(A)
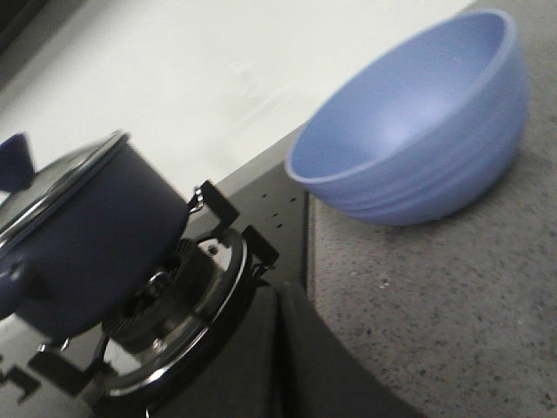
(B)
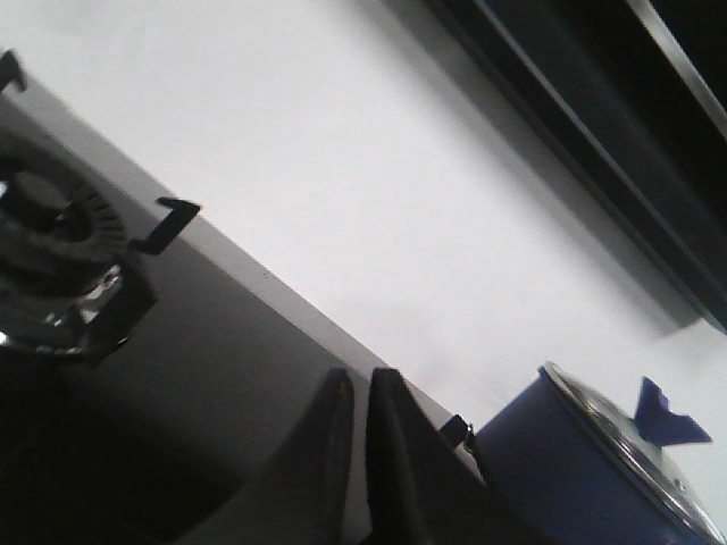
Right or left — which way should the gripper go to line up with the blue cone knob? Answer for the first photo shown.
left
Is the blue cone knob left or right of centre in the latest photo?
right
